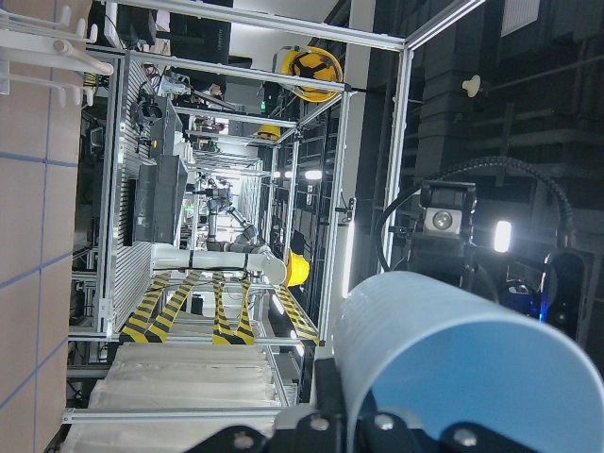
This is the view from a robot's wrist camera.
- depth check: point x=42, y=296 beyond point x=457, y=412?
- Yep
- depth check: point x=58, y=406 beyond point x=34, y=278?
- Yep
- depth check: point x=65, y=145 beyond point x=504, y=359?
- Yep
- Is distance camera to point x=458, y=384 smaller than 4 inches?
- Nope
